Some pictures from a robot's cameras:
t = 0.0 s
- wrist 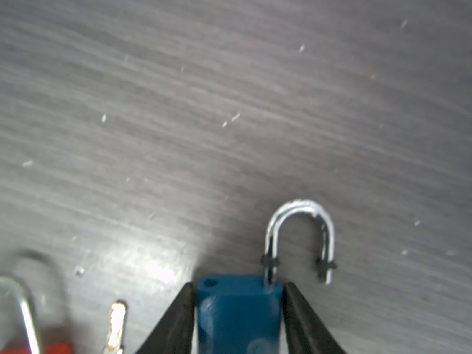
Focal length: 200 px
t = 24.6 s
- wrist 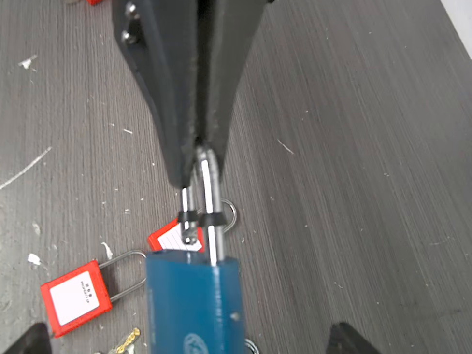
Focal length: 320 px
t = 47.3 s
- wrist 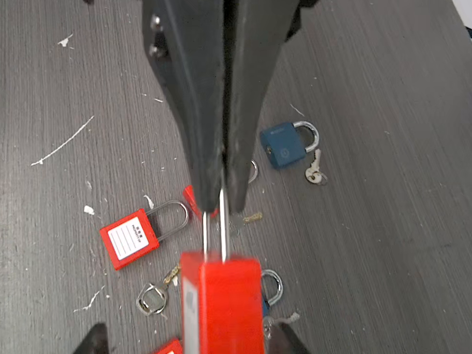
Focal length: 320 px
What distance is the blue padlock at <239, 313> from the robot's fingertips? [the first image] Around 1.5 cm to the blue padlock at <239, 313>.
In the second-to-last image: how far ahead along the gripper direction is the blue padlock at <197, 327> 0.6 cm or so.
